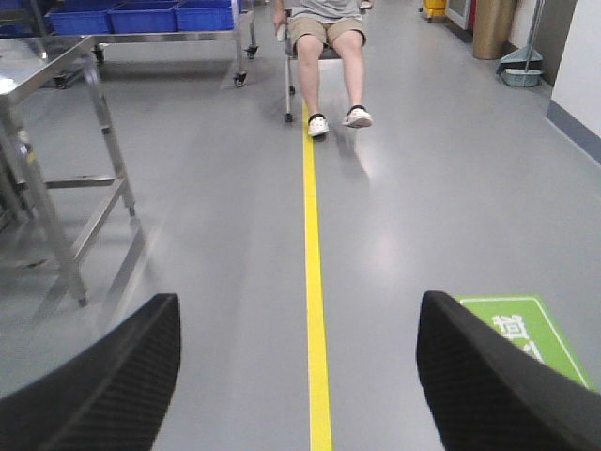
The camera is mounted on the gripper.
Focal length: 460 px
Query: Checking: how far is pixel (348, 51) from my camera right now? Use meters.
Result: 2.595 m.
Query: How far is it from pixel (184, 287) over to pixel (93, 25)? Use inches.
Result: Best guess: 106.0 in.
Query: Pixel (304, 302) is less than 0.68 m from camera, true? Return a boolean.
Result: False
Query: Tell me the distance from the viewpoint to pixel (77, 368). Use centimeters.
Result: Its depth is about 8.3 cm.
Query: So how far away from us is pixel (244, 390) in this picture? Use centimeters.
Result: Roughly 135.1 cm from the viewpoint.
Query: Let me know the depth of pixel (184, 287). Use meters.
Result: 1.724 m or so.
